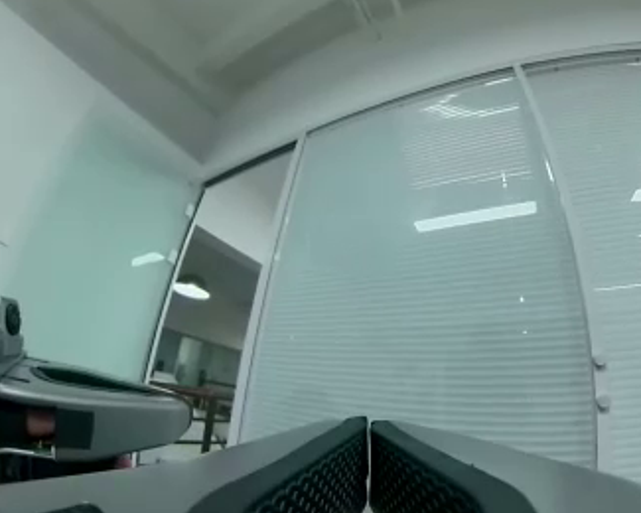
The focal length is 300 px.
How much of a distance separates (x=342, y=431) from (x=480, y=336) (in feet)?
2.35

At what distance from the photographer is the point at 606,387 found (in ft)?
1.42

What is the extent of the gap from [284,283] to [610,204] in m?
1.10

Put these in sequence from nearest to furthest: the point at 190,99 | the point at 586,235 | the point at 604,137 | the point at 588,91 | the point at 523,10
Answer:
the point at 586,235 < the point at 604,137 < the point at 588,91 < the point at 523,10 < the point at 190,99

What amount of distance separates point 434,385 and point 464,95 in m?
1.11

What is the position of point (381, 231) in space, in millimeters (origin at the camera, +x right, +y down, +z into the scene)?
(206, -85, 993)

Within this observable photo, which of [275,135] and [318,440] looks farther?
[275,135]

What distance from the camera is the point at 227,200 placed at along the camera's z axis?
237.0 centimetres

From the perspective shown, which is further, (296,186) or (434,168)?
(296,186)

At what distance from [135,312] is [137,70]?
1.64 metres

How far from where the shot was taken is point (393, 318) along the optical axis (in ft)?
2.73

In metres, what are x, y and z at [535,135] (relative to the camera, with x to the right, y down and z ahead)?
(0.705, -0.420, 0.806)

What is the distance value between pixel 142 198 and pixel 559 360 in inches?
81.49

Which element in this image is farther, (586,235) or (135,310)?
(135,310)

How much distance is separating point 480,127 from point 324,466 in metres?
1.17

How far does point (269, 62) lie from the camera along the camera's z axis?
86.08 inches

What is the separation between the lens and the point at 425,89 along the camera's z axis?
3.846 ft

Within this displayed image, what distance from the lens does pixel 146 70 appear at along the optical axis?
186.1 centimetres

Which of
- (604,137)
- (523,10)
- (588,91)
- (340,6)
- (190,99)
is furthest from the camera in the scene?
(190,99)

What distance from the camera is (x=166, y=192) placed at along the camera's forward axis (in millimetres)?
1822

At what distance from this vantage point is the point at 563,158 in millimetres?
720

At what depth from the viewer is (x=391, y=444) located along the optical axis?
0.275 ft

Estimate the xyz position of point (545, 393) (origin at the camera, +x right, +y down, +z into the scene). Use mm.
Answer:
(504, 315, 523)
